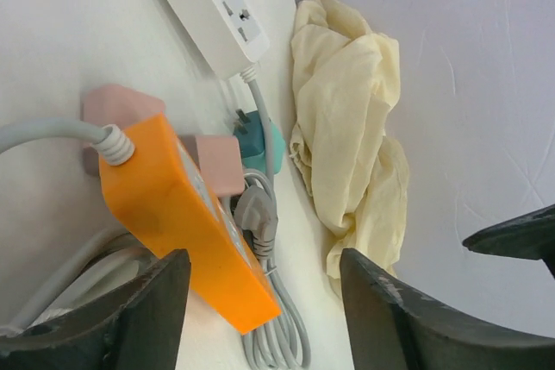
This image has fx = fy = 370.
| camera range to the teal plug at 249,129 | 31.4 cm |
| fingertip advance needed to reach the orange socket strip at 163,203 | 1.8 cm |
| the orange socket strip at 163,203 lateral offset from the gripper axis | Left: 4.1 cm |
